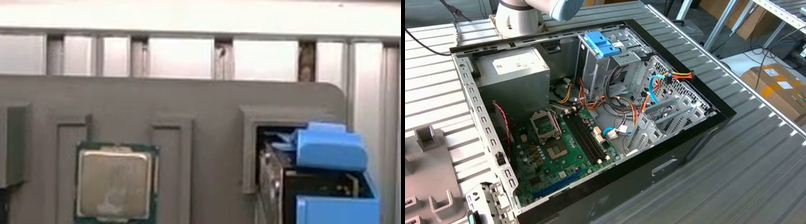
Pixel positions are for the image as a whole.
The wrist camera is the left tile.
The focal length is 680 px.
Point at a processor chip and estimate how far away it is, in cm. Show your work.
Location: (117, 185)
Edges: (76, 184), (157, 187)
Size in the image = √((157 − 76)² + (187 − 184)²) = 81 px
Actual size ≈ 3.6 cm
Depth = focal length × actual size ÷ size in the image = 680 × 3.6 ÷ 81 = 30.2 cm
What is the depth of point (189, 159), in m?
0.304
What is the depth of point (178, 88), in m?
0.314
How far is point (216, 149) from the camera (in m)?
0.313
